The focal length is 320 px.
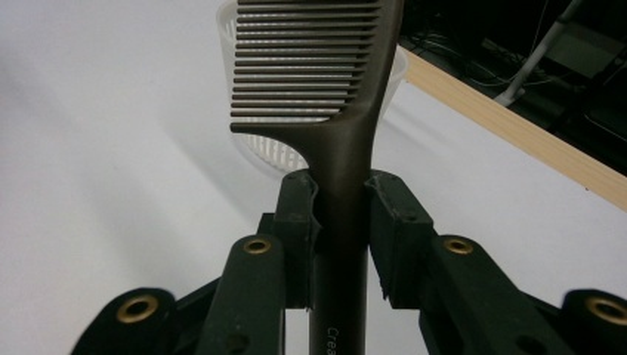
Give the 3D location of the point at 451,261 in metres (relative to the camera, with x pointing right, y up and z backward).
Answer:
(0.026, -0.016, -0.061)

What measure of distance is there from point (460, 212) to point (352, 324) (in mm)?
202

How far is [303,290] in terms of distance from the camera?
0.070 m

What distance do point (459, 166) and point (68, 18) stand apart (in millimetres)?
449

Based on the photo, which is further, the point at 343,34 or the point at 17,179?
the point at 17,179

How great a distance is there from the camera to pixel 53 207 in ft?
0.716

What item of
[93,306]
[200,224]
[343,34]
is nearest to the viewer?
[343,34]

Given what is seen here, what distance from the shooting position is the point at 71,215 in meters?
0.216

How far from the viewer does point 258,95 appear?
8.3 cm

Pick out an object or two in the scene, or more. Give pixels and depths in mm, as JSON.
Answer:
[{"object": "comb", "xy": [326, 82], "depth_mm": 82}]

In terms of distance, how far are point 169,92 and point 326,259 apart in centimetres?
28.2

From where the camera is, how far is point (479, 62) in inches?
65.78

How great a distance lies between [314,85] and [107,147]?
24.0 cm

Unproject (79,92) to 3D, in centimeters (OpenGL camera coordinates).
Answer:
(-21.4, 7.7, -29.1)

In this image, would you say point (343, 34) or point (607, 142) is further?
point (607, 142)

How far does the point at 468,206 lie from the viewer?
262mm

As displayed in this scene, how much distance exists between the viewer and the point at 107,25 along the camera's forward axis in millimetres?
364

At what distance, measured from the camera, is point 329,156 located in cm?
8.1
